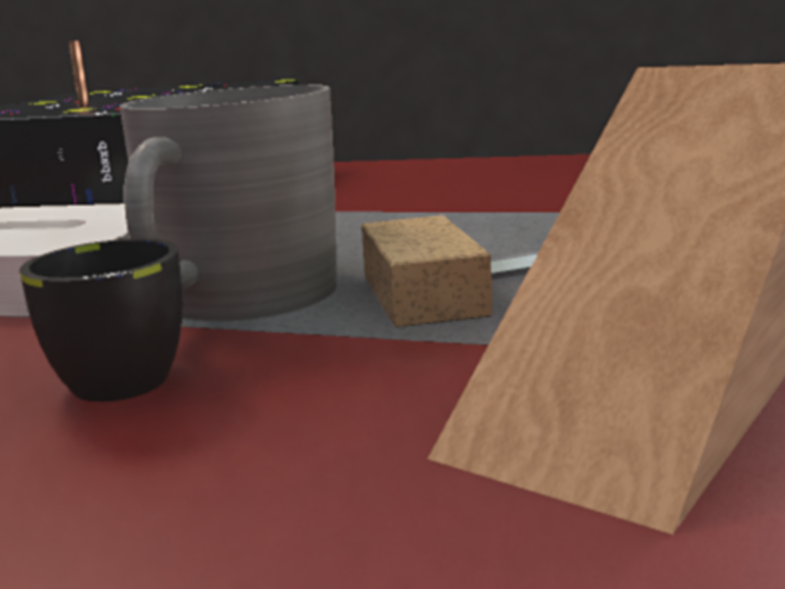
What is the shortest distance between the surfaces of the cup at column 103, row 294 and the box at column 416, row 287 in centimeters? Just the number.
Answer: 7.7
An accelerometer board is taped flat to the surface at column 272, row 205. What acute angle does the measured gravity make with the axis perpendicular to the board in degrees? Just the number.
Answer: 88
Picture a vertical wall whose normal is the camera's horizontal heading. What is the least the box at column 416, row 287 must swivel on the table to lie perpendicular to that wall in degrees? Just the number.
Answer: 10
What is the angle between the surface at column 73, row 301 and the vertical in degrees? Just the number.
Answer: 1
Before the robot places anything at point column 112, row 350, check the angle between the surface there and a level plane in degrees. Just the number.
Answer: 79
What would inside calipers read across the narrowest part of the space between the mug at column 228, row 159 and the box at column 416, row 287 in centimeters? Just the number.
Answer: 1.2
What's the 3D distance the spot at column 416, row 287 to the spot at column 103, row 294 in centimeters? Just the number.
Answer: 11.7
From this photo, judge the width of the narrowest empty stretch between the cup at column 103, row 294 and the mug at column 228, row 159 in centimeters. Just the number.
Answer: 0.5
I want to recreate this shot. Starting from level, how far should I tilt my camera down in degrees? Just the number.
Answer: 18
